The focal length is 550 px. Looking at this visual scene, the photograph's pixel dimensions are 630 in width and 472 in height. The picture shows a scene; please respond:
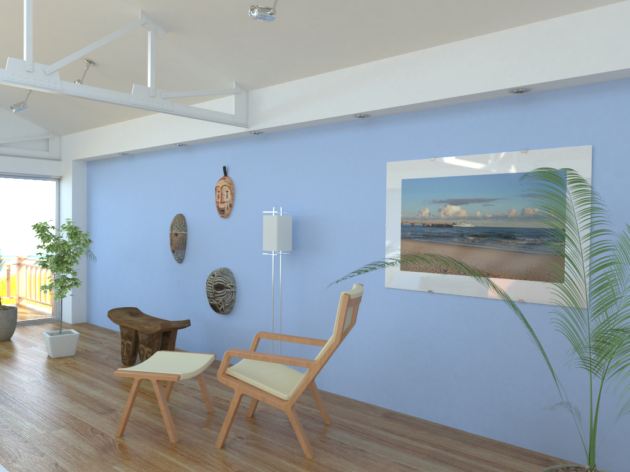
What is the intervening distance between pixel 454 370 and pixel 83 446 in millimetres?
2427

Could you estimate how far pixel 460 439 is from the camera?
3.52 metres

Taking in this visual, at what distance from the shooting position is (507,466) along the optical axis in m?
3.13

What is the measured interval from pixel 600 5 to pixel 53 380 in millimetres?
4862

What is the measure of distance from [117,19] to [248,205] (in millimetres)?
1899

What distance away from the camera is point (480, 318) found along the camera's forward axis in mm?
3582

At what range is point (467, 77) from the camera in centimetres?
342

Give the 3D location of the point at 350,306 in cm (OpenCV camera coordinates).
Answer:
(23, 44, 341)

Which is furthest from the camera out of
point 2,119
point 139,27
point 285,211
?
point 2,119

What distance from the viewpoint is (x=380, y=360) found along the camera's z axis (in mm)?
4131

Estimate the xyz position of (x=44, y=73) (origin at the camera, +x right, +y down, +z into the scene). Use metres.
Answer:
(-1.77, -1.06, 3.56)

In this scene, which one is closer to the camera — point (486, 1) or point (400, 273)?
point (486, 1)

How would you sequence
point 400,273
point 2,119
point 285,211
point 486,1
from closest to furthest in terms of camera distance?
point 486,1 → point 400,273 → point 285,211 → point 2,119

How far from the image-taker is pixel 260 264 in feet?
16.5

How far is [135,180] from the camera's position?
6.56m

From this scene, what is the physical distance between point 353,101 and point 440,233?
3.83 ft

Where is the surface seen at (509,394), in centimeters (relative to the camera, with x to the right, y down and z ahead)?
(123, 100, 345)

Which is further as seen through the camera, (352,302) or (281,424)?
(281,424)

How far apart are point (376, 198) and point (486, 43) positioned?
134 cm

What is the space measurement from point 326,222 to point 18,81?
239cm

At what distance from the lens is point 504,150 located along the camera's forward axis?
136 inches

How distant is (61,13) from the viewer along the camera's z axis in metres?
4.41
